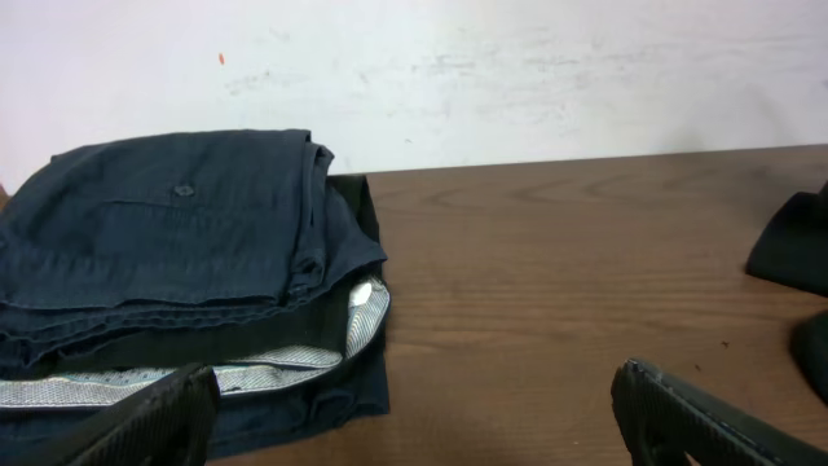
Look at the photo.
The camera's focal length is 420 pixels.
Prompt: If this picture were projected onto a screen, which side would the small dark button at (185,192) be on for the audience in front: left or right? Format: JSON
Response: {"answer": "left"}

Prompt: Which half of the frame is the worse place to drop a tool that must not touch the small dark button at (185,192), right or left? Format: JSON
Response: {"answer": "left"}

